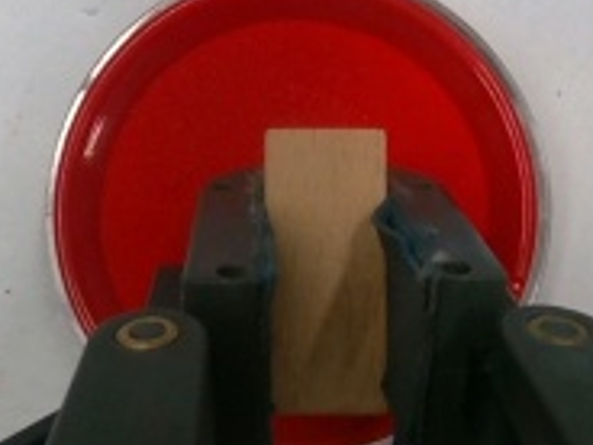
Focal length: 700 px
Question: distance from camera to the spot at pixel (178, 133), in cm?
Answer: Its depth is about 11.4 cm.

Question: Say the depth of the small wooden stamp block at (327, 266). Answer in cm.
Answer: Somewhere near 9.5 cm.

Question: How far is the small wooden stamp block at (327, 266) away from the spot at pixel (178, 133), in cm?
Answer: Just about 3.6 cm.

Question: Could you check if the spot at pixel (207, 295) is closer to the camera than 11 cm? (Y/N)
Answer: Y

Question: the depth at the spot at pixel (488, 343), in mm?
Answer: Estimated at 78 mm.

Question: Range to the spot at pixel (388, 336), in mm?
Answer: Close to 94 mm.

